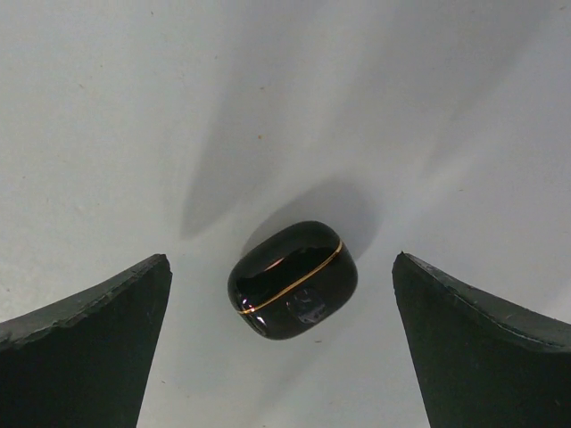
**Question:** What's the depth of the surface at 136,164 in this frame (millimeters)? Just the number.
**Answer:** 144

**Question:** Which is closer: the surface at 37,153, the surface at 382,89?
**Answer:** surface at 37,153

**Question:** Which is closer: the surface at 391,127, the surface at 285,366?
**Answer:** surface at 391,127

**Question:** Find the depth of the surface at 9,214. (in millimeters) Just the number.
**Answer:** 140

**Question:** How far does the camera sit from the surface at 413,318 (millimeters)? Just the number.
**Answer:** 126

